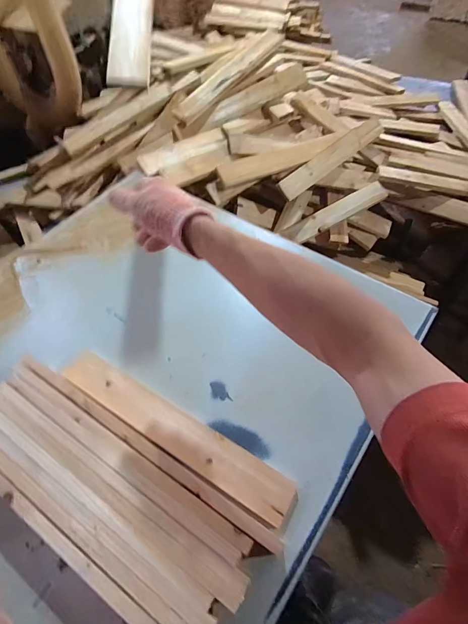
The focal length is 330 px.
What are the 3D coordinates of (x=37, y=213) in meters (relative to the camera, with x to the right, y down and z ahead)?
(-0.754, -0.378, 1.279)

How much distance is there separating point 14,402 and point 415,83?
7.412 ft

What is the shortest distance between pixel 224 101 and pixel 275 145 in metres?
0.22

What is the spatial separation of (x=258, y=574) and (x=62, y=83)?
6.941 feet

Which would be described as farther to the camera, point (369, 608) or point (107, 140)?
point (107, 140)

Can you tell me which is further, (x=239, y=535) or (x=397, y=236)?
(x=397, y=236)

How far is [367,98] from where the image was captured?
155.7 cm

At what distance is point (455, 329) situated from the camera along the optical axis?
1.59 meters

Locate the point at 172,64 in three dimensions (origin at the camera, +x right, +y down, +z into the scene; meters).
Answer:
(-0.209, -0.838, 1.129)

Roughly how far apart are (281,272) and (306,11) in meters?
2.71

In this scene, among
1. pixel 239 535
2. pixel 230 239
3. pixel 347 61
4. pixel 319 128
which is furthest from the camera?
pixel 347 61

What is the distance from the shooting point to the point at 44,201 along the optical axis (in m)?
1.27

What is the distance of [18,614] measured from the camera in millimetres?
451

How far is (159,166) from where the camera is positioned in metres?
0.96

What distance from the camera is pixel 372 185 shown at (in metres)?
1.11

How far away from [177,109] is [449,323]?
1.51 metres

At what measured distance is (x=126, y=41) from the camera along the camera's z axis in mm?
608

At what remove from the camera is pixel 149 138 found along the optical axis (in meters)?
1.10

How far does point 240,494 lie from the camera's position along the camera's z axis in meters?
0.51

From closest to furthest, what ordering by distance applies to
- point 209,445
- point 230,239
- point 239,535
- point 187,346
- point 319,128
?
point 230,239 → point 239,535 → point 209,445 → point 187,346 → point 319,128

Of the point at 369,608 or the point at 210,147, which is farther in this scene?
the point at 210,147

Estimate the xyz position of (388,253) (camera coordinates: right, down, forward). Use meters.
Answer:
(0.615, -0.234, 1.328)

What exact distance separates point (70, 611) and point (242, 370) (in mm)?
433
